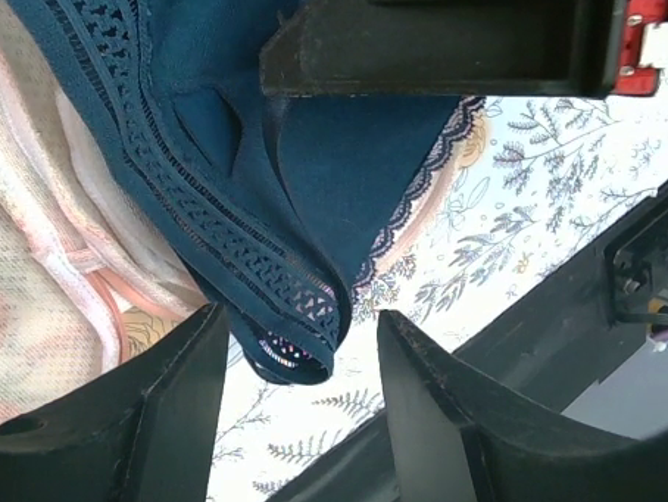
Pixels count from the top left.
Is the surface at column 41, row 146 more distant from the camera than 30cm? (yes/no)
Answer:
No.
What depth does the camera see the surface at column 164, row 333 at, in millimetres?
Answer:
222mm.
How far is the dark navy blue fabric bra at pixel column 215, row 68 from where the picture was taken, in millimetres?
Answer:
171mm.
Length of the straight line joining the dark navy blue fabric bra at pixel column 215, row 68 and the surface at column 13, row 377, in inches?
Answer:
5in.
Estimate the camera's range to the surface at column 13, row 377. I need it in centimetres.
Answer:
19cm.
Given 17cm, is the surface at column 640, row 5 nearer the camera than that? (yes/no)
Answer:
Yes.
